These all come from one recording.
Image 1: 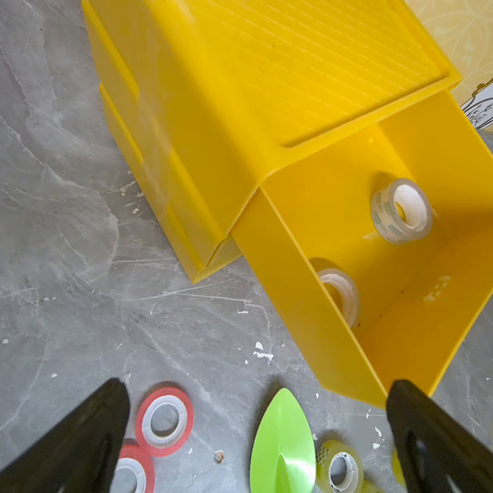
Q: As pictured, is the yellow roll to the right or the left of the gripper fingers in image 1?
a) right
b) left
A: a)
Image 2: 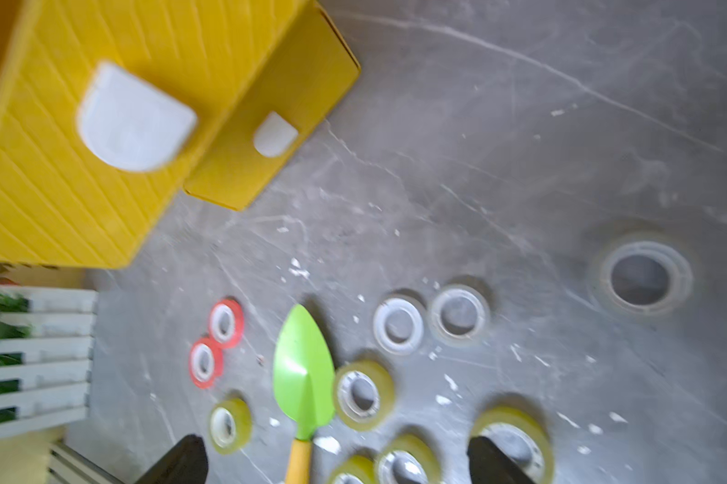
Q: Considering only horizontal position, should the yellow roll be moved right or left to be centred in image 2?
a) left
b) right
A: b)
